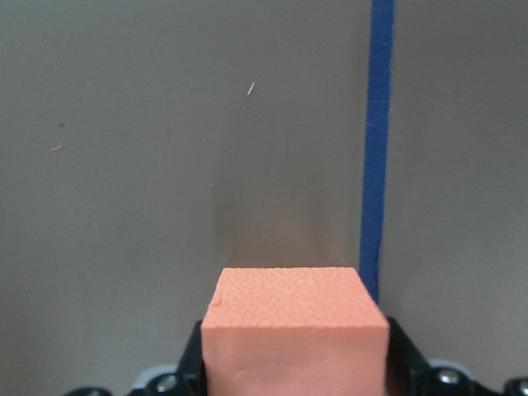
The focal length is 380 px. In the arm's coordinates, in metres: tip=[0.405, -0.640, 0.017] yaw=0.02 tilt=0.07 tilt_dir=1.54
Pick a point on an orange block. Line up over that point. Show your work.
Orange block: at (289, 332)
Going straight down, the gripper lands at: (294, 337)
Error right in the image ≈ -0.005 m
Error up in the image ≈ 0.020 m
Image right, in the arm's axes = (cos(yaw), sin(yaw)) = (cos(0.02), sin(0.02)) = (1.000, 0.020)
Image up, in the arm's axes = (-sin(yaw), cos(yaw)) = (-0.020, 1.000)
Move = error right · image right + error up · image up = -0.005 · (1.000, 0.020) + 0.020 · (-0.020, 1.000) = (-0.005, 0.020) m
Target = tip + move = (0.405, -0.640) + (-0.005, 0.020) = (0.400, -0.620) m
Length of the move = √((-0.005)² + 0.020²) = 0.021 m
Already lined up (within 0.02 m)? 0.021 ≥ 0.02, so no
